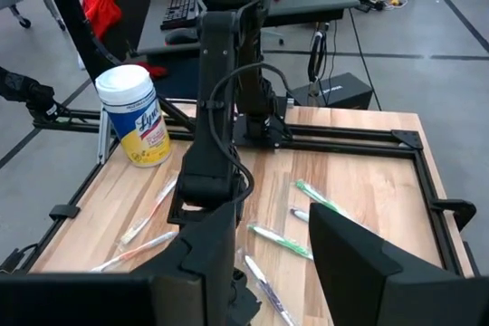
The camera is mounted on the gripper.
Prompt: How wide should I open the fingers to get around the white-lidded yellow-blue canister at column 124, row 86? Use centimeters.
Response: Something like 10.1 centimeters.

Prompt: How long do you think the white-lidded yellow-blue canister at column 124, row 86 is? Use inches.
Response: Somewhere around 8.8 inches.

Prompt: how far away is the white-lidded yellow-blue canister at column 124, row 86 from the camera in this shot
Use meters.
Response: Looks like 0.569 meters.

